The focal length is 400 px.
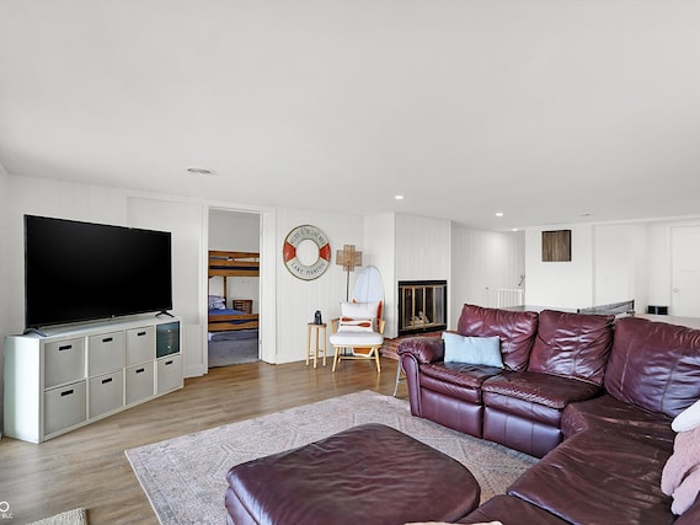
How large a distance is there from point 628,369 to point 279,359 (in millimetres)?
4325

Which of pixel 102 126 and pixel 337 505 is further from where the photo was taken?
pixel 102 126

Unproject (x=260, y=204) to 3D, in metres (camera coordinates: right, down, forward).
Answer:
(-1.23, -0.80, 5.57)

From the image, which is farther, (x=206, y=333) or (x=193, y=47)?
(x=206, y=333)

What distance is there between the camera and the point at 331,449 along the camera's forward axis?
77.4 inches

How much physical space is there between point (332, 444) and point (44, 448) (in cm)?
246

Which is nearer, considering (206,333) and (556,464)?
(556,464)

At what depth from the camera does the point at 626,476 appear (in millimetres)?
1613

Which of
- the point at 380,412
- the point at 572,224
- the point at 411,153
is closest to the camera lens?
the point at 411,153

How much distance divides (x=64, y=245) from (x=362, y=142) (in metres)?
2.77

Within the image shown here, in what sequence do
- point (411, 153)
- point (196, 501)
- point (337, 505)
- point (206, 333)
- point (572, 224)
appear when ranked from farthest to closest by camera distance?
point (572, 224) → point (206, 333) → point (411, 153) → point (196, 501) → point (337, 505)

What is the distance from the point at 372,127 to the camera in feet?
8.23

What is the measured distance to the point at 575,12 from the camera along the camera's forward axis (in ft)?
4.38

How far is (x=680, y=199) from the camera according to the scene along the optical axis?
4808 mm

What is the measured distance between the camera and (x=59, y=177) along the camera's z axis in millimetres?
4019

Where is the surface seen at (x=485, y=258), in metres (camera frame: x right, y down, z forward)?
(3.04, -0.08, 8.83)

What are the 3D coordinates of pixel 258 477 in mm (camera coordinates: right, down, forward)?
(-383, 911, 1715)

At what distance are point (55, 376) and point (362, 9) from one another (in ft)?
11.6

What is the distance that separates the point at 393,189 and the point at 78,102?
2.96 metres

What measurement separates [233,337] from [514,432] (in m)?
6.15

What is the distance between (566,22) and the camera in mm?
1394

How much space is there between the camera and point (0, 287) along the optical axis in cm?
345

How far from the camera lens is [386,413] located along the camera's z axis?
368 centimetres
